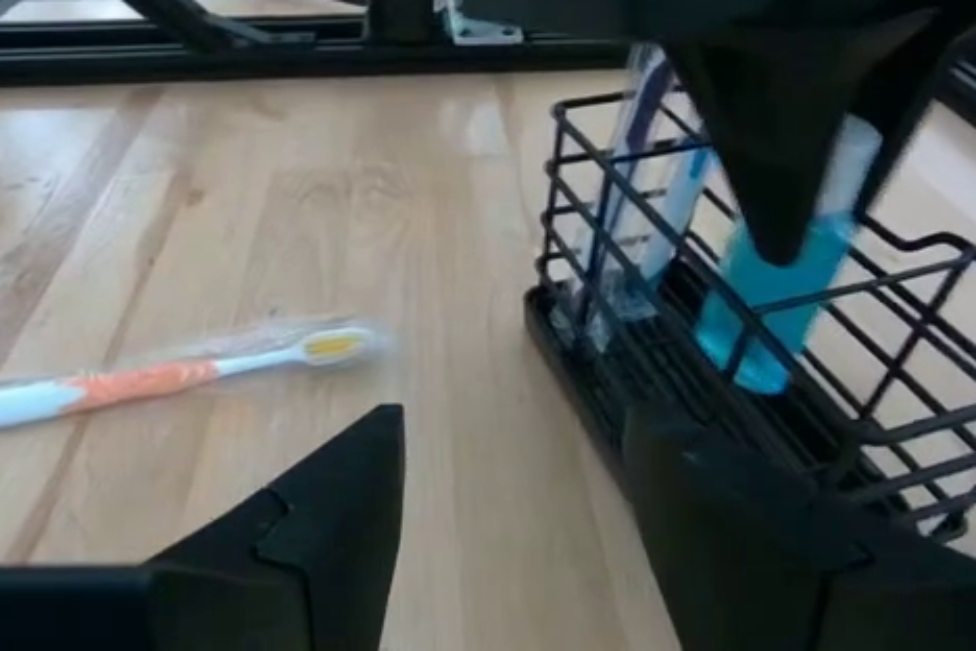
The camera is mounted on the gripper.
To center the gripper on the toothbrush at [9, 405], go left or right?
left

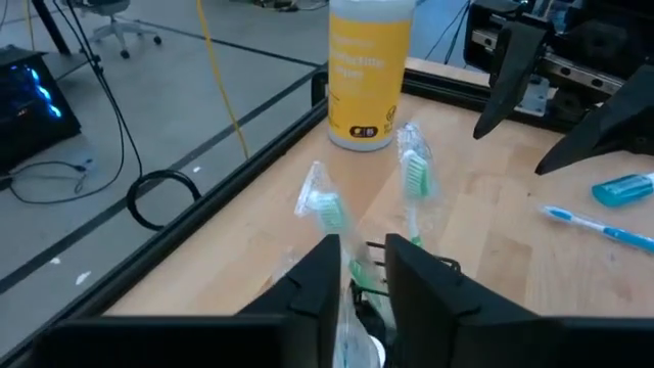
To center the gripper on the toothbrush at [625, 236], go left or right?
right

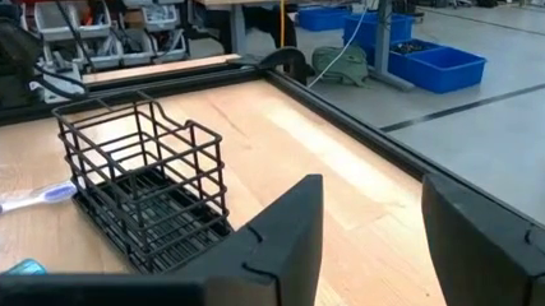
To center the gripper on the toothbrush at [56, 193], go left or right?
left

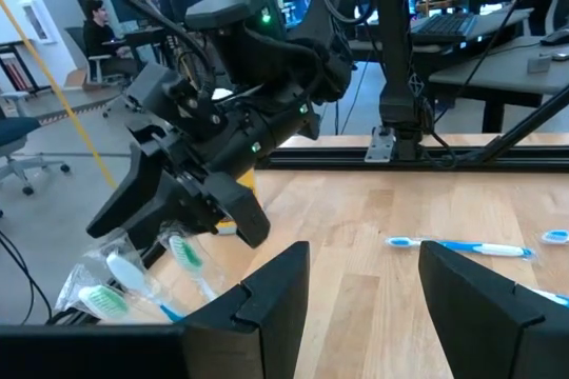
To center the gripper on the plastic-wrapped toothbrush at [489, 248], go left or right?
right

